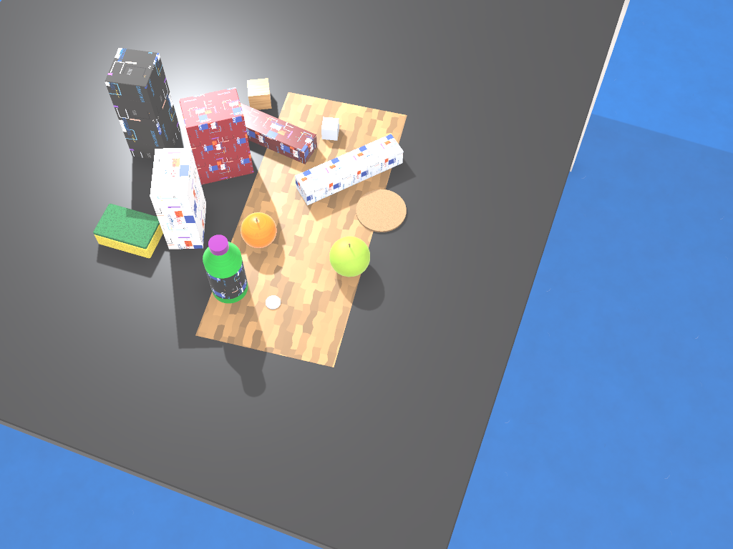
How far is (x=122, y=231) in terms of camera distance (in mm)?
1491

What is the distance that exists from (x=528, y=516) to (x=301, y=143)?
94.2 centimetres

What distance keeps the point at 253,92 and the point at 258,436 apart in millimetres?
650

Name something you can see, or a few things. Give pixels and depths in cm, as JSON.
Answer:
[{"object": "cube", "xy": [330, 129], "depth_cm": 161.0}, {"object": "coaster", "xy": [381, 210], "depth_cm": 155.3}]

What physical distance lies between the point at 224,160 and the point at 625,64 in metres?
1.468

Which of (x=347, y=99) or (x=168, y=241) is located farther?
(x=347, y=99)

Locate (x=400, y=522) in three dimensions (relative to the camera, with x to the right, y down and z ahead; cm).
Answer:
(4.9, 35.9, 128.9)

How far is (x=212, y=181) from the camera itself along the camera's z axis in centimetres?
158.5

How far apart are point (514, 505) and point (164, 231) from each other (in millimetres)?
976

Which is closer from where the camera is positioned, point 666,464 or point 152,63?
point 152,63

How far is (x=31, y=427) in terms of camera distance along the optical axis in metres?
1.358

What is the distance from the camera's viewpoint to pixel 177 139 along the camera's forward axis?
1634 mm

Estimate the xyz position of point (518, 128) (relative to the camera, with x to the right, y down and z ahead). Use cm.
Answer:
(28.2, -27.1, 165.0)

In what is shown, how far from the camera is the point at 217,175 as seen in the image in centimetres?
157.3

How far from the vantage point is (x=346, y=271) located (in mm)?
1452

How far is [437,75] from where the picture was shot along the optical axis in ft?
5.621

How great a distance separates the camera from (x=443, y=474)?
52.15 inches

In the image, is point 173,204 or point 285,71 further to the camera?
point 285,71
